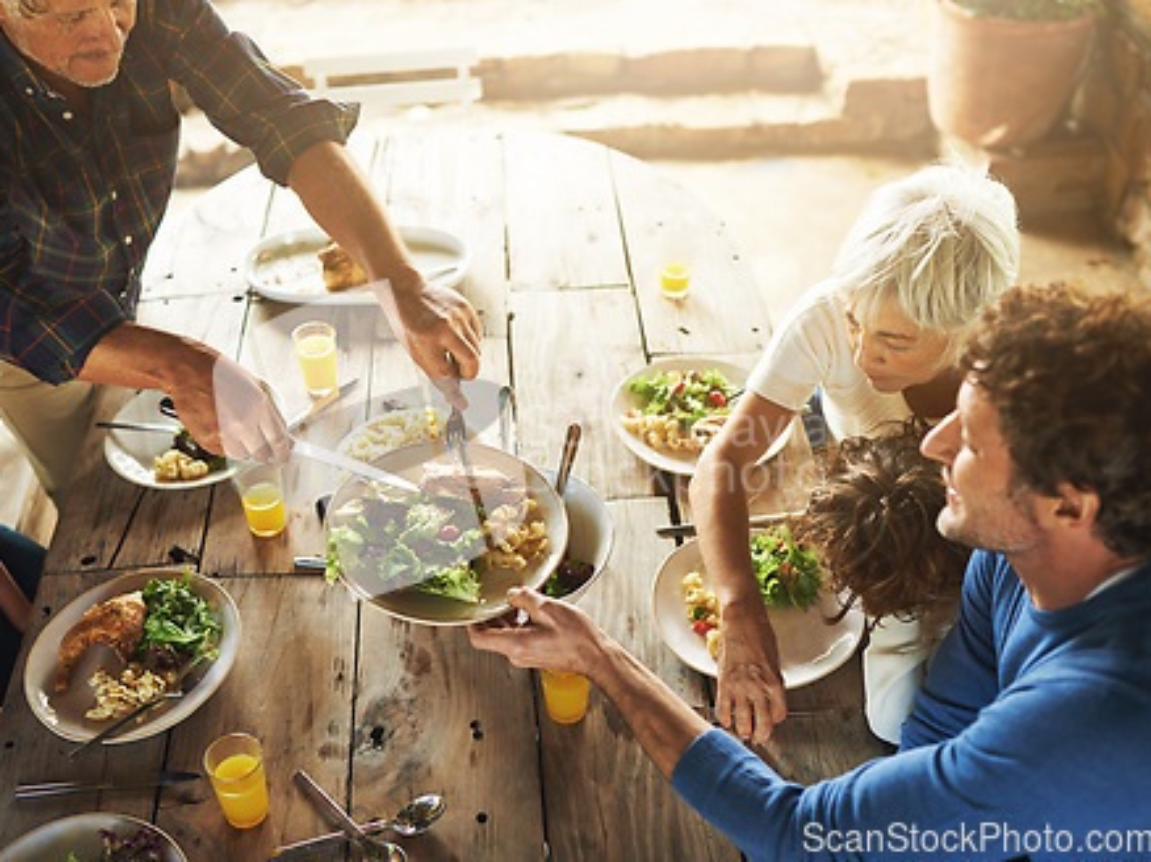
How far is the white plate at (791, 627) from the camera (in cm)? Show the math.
Opposite edges: (651, 586), (849, 659)
Physical size parallel to the image plane ≈ 34.7 cm
Size in pixels = √((849 − 651)² + (659 − 586)²) = 211 px
Focal length ≈ 1080 px
Depth = focal length × physical size ÷ size in pixels = 1080 × 34.7 ÷ 211 = 177.6 cm
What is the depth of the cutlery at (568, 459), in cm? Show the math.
Opposite edges: (577, 422), (559, 495)
Physical size parallel to the image plane ≈ 13.8 cm
Size in pixels = √((577 − 559)² + (495 − 422)²) = 75 px
Depth = focal length × physical size ÷ size in pixels = 1080 × 13.8 ÷ 75 = 198.7 cm
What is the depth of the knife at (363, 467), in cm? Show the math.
Opposite edges: (292, 444), (420, 490)
Physical size parallel to the image plane ≈ 26.1 cm
Size in pixels = √((420 − 292)² + (490 − 444)²) = 136 px
Depth = focal length × physical size ÷ size in pixels = 1080 × 26.1 ÷ 136 = 207.3 cm
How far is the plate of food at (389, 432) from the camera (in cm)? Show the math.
Opposite edges: (337, 451), (437, 416)
Physical size parallel to the image plane ≈ 20.9 cm
Size in pixels = √((437 − 337)² + (451 − 416)²) = 106 px
Depth = focal length × physical size ÷ size in pixels = 1080 × 20.9 ÷ 106 = 212.9 cm
